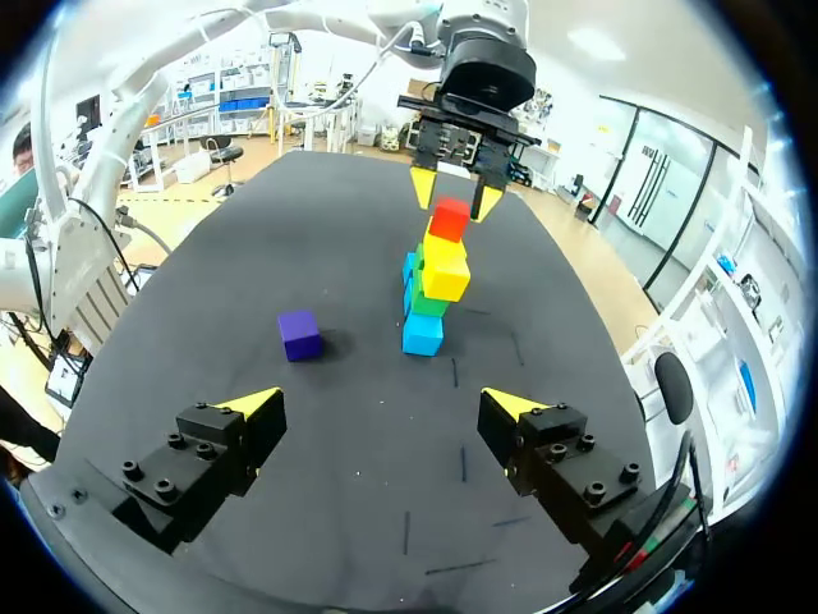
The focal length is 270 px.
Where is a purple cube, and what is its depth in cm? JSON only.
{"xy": [297, 325], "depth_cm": 21.4}
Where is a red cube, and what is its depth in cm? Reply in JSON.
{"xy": [450, 220], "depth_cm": 22.6}
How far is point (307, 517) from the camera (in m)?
0.132
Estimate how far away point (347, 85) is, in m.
1.601
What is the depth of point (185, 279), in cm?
25.8
